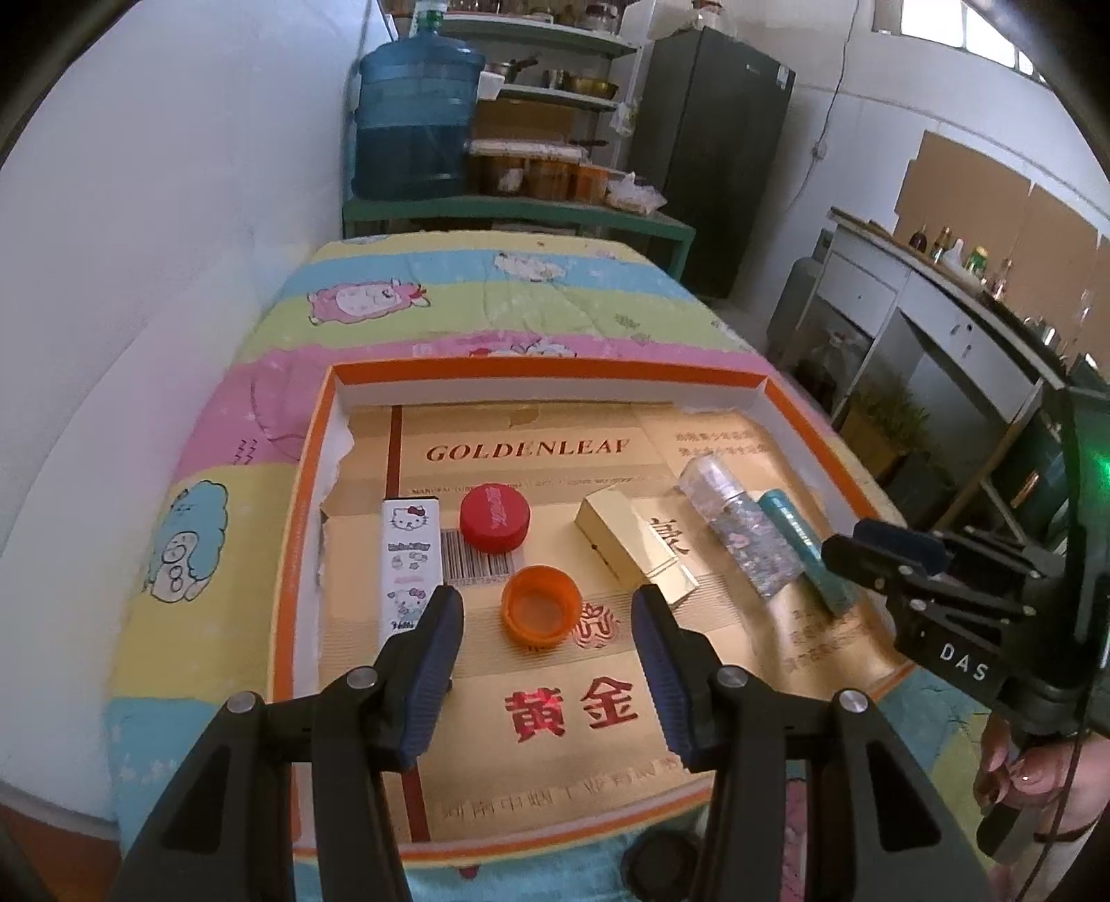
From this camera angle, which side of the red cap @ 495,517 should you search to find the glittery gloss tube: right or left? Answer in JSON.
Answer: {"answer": "right"}
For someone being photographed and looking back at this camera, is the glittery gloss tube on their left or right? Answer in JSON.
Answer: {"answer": "left"}
